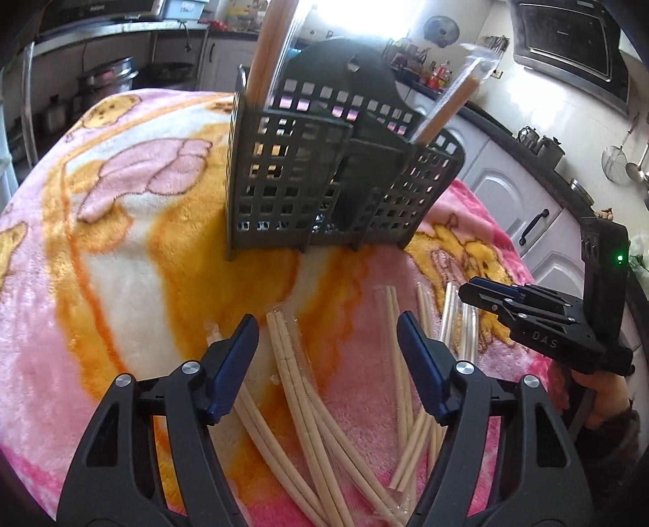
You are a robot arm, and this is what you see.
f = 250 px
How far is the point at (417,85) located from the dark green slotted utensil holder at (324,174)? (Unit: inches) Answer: 57.3 in.
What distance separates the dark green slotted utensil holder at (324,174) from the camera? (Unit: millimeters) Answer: 150 mm.
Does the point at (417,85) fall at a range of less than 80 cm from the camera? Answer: No.
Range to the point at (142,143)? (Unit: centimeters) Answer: 23.4 cm.
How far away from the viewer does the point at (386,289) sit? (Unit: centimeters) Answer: 19.3 cm.
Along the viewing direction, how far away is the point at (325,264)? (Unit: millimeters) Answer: 198 mm.
